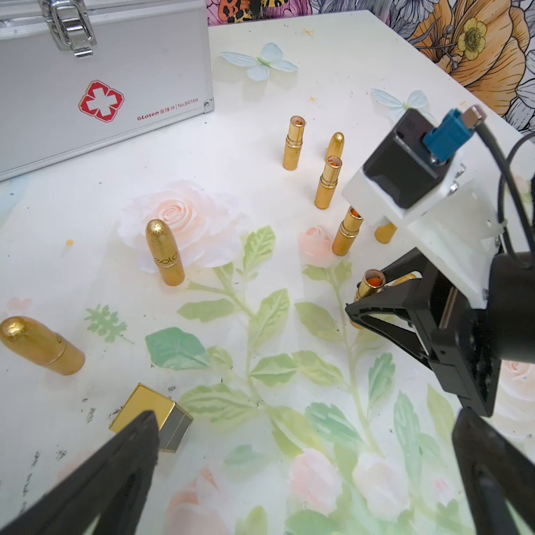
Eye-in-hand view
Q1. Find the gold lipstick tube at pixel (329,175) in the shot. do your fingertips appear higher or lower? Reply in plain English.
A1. In the shot, the fingertips appear lower than the gold lipstick tube at pixel (329,175).

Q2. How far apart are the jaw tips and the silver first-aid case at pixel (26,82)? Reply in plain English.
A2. Distance is 0.341 meters.

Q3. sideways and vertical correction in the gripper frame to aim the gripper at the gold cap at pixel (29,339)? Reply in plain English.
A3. To line the gripper up with the gold cap at pixel (29,339) in its own frame, it should move 0.162 meters left and 0.029 meters down.

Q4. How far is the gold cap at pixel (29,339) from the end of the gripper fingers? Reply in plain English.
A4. The fingertips are 0.180 meters from the gold cap at pixel (29,339).

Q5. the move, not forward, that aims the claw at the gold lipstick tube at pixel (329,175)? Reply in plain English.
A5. Just 0.020 meters right and 0.019 meters up.

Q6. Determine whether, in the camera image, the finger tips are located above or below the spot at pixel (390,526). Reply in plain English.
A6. In the camera image, the finger tips are above the spot at pixel (390,526).

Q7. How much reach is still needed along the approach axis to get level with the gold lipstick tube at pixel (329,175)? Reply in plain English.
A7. 0.254 meters forward.

